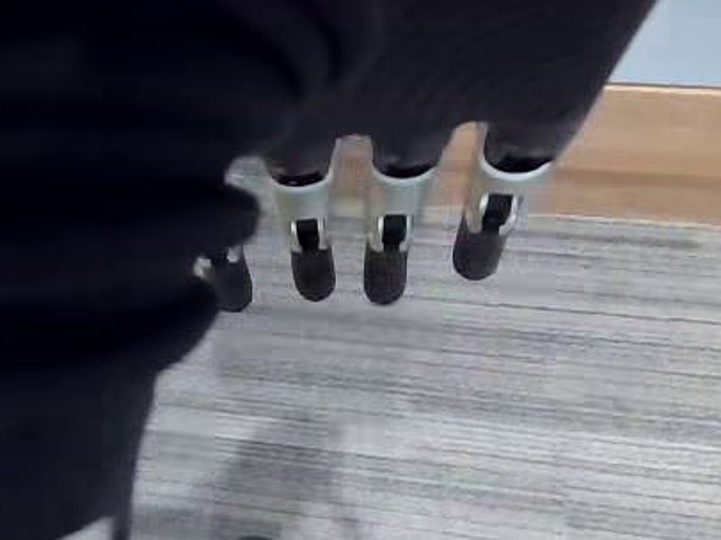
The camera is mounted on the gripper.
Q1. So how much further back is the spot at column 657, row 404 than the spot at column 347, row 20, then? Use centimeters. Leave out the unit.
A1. 54.0

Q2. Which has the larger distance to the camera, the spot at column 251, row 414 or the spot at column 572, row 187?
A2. spot at column 572, row 187

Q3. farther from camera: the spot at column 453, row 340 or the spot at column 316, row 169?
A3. spot at column 453, row 340

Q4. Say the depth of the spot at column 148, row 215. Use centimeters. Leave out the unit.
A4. 5.5

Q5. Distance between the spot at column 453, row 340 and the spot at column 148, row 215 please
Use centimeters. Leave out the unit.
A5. 58.0

